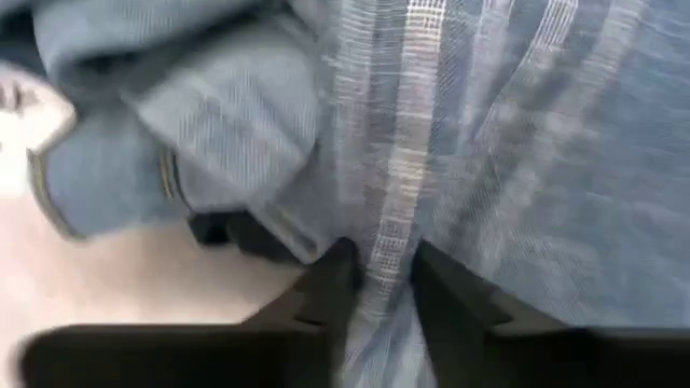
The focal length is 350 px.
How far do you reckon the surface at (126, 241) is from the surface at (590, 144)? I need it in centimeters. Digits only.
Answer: 20.0
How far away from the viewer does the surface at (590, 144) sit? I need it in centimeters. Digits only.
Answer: 13.3
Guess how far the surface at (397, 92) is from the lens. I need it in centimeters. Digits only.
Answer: 9.1
